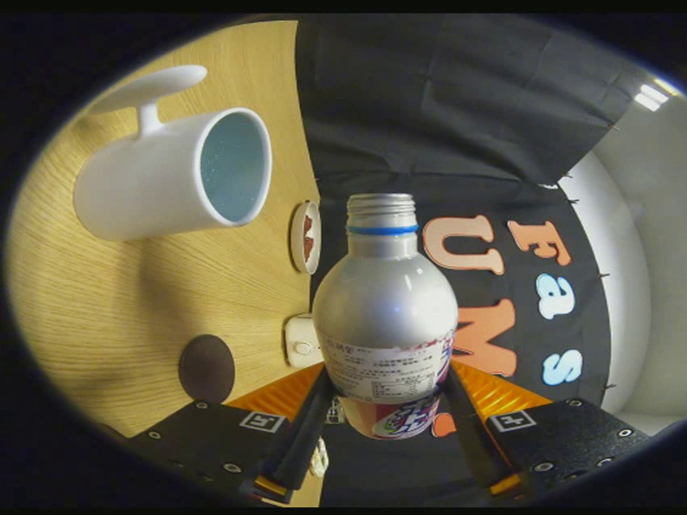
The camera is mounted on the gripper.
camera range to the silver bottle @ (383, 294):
9.2 cm.
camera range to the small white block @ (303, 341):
49.6 cm.
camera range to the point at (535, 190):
93.1 cm.
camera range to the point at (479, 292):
80.0 cm.
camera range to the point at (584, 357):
63.4 cm.
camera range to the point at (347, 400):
11.5 cm.
